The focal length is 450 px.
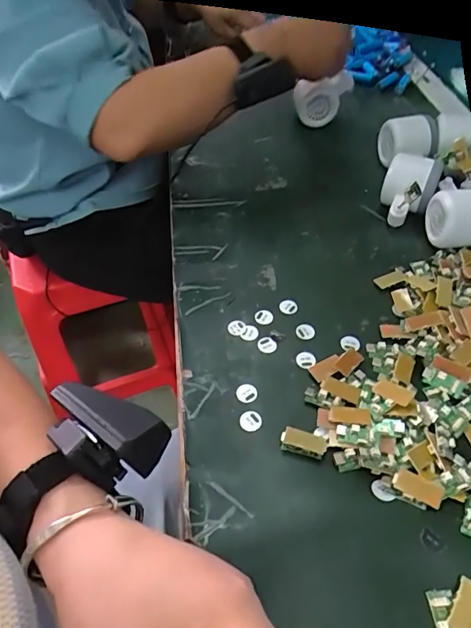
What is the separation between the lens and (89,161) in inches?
27.18

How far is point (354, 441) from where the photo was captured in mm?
341

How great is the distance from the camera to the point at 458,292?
1.431 ft

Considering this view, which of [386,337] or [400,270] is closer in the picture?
[386,337]

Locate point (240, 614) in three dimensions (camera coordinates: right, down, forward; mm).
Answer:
(2, 120, 181)

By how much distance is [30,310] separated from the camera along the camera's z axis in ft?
2.985

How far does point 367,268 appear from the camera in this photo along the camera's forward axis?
481 mm

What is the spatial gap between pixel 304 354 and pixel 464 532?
0.175 m

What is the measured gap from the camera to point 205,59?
1.924 feet

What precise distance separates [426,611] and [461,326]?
0.236 metres

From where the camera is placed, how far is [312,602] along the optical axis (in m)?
0.278

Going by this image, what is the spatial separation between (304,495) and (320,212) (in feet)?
1.155

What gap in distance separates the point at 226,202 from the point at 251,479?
0.354m

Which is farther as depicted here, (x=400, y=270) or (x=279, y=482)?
(x=400, y=270)

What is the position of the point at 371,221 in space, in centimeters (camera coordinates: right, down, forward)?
(16.6, -11.2, 54.9)

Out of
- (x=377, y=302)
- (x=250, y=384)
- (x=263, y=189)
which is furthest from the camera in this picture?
(x=263, y=189)

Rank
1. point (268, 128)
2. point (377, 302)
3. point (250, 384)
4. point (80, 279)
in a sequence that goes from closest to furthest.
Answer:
point (250, 384), point (377, 302), point (268, 128), point (80, 279)

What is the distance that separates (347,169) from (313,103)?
0.158 meters

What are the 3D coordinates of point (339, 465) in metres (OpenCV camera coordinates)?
(0.077, 0.111, 0.332)

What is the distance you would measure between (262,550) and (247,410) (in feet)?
0.344

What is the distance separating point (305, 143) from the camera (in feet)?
2.485

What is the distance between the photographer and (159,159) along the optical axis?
0.831 metres
